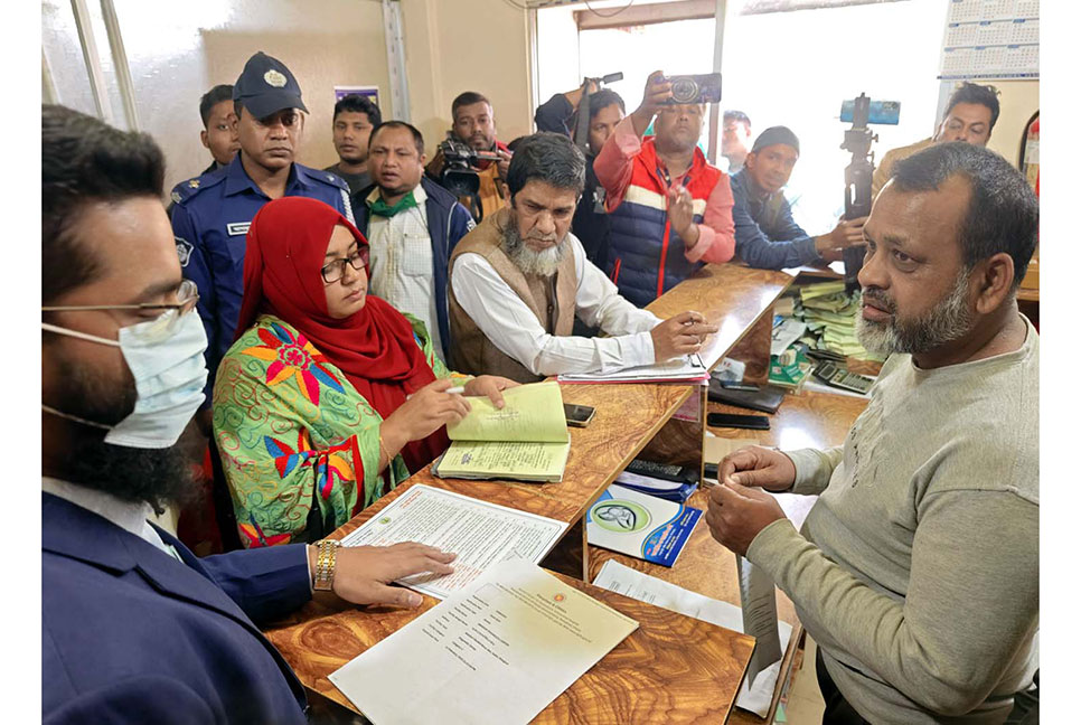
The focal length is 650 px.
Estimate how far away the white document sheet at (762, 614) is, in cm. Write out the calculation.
Opposite edges: (738, 555), (749, 687)
Actual size across the view ≈ 24.6 cm
Size in the image = √((749 − 738)² + (687 − 555)²) = 132 px
Depth = focal length × actual size ÷ size in the image = 650 × 24.6 ÷ 132 = 121.1 cm
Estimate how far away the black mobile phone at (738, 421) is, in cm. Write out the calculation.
Opposite edges: (706, 419), (769, 423)
Actual size across the view ≈ 23.5 cm
Size in the image = √((769 − 706)² + (423 − 419)²) = 63 px
Depth = focal length × actual size ÷ size in the image = 650 × 23.5 ÷ 63 = 242.5 cm
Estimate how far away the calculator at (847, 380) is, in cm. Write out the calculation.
Opposite edges: (814, 368), (873, 385)
Actual size across the view ≈ 25.8 cm
Size in the image = √((873 − 814)² + (385 − 368)²) = 61 px
Depth = focal length × actual size ÷ size in the image = 650 × 25.8 ÷ 61 = 274.9 cm
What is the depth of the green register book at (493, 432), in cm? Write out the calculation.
Opposite edges: (447, 432), (569, 432)
Actual size across the view ≈ 27.2 cm
Size in the image = 569 − 447 = 122 px
Depth = focal length × actual size ÷ size in the image = 650 × 27.2 ÷ 122 = 144.9 cm
